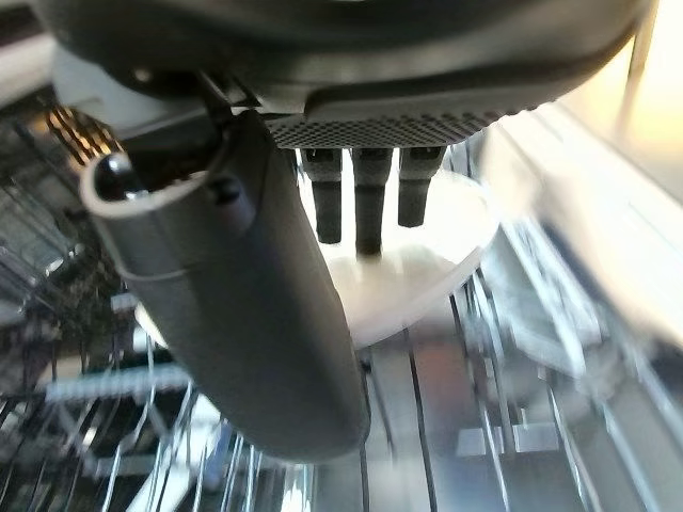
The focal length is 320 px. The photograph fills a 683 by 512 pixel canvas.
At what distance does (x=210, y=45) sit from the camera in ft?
0.144

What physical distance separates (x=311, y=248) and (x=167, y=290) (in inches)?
1.09

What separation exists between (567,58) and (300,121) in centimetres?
4.8

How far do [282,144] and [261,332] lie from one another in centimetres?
5.3

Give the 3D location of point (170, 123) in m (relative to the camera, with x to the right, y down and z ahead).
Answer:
(-0.025, -0.021, 0.047)

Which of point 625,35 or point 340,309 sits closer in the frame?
point 625,35

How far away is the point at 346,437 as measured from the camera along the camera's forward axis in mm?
88

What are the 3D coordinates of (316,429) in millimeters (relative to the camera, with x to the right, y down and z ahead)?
(-6, 41, 82)

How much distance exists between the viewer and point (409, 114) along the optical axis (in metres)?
0.064

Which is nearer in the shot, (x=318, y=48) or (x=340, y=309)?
(x=318, y=48)

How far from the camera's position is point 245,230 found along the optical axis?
0.169ft

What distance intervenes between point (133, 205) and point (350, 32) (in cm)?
3.9

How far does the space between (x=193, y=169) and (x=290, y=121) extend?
27 mm

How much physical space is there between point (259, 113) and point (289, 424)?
0.226ft

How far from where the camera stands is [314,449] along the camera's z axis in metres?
0.086

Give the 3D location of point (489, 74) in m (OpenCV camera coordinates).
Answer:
(0.024, -0.031, 0.052)

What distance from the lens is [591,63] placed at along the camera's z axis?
51 mm

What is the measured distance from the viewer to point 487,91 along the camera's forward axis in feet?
0.182

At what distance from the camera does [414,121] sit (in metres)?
0.067

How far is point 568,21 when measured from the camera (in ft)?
0.145
